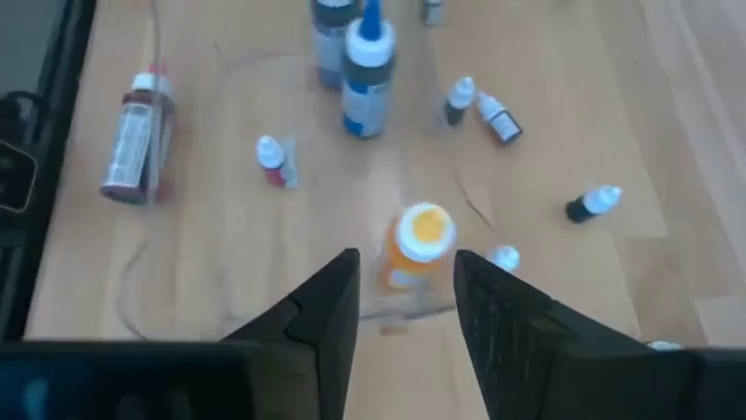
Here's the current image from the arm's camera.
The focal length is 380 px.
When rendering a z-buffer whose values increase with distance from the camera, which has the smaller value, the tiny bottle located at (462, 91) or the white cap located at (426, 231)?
the white cap
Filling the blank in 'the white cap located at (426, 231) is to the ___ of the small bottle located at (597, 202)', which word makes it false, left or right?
right
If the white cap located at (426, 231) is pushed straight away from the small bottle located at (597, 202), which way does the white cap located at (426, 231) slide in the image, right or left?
left
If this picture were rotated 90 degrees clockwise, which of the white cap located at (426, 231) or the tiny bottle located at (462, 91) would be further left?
the white cap
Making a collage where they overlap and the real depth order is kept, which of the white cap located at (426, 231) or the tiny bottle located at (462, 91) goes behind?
the tiny bottle
